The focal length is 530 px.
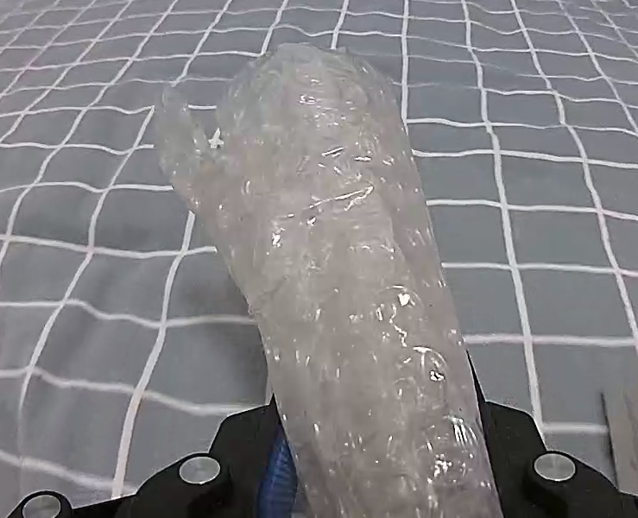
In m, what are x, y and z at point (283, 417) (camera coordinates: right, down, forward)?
(-0.006, 0.027, 0.087)

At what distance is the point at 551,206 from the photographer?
0.243 meters

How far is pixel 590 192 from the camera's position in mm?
247

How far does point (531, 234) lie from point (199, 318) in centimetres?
15.2

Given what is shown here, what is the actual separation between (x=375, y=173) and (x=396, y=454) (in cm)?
5.9

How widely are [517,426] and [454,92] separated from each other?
26.8 centimetres

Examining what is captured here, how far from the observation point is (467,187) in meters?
0.254

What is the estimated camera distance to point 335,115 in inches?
4.77

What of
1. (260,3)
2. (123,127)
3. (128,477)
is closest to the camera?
(128,477)

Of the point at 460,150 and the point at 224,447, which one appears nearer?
the point at 224,447

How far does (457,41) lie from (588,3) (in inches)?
7.90

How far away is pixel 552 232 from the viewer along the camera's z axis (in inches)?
9.17

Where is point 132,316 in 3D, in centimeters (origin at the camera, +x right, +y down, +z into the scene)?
(-7.7, 2.4, 20.9)

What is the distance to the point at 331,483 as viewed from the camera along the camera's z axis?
0.077 m

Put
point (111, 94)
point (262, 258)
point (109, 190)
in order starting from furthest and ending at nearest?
point (111, 94), point (109, 190), point (262, 258)

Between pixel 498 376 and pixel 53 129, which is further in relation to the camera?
pixel 53 129

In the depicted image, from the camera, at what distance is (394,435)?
0.251 ft

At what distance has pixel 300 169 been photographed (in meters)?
0.111

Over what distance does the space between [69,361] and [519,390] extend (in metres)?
0.175

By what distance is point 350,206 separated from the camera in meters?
0.104

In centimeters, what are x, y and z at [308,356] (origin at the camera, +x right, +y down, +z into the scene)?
(-0.2, 1.6, 8.7)

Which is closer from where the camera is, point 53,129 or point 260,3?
point 53,129

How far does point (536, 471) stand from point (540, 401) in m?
0.122
